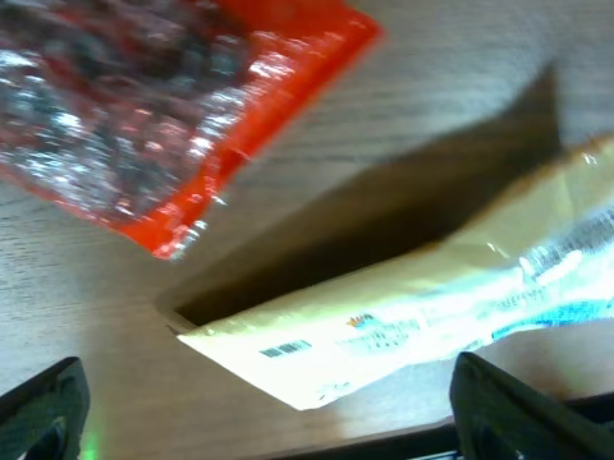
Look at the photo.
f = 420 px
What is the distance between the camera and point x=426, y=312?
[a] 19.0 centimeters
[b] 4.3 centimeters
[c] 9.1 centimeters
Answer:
a
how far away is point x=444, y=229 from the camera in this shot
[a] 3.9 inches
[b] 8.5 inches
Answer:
b
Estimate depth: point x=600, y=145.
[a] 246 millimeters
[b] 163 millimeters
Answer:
b
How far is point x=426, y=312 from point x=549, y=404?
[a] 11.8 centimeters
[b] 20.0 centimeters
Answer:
a
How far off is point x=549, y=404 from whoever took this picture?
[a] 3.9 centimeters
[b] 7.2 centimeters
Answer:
b
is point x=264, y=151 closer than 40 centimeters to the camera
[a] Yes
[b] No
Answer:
a
